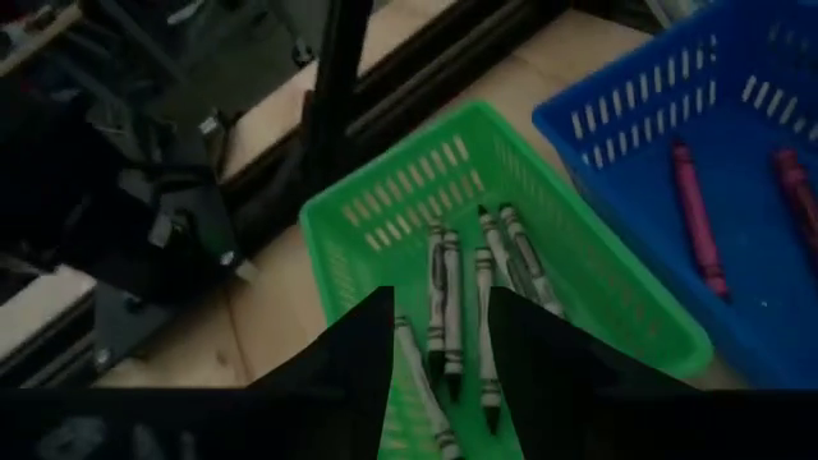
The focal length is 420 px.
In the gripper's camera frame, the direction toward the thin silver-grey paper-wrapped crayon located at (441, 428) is down.
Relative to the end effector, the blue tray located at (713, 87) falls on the right.
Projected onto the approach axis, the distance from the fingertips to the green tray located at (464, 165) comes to 12.7cm.
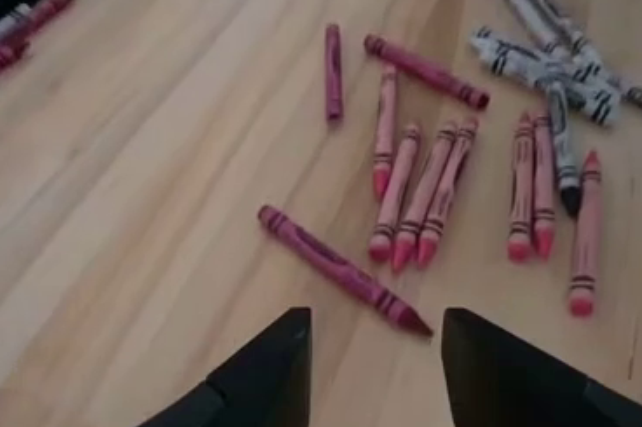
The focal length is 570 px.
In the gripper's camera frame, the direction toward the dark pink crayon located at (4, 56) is up.
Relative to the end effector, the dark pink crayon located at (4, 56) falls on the left.
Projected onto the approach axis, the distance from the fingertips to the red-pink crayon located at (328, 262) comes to 12.1cm.
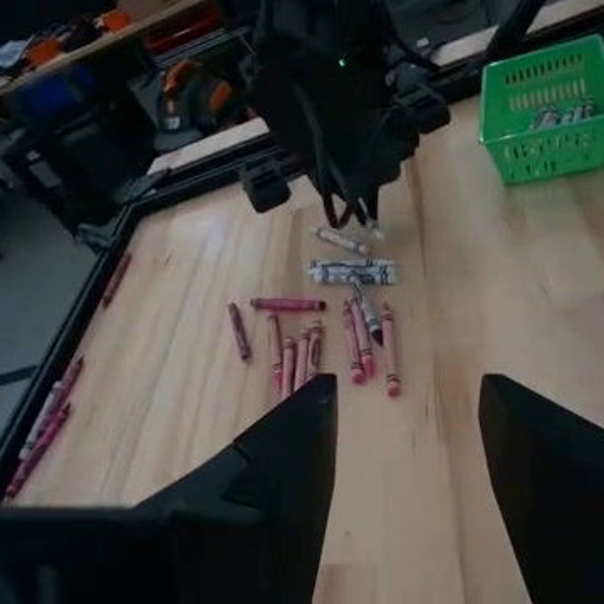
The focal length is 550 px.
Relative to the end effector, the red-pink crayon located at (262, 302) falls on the left.
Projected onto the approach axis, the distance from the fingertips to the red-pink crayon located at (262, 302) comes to 37.9cm.
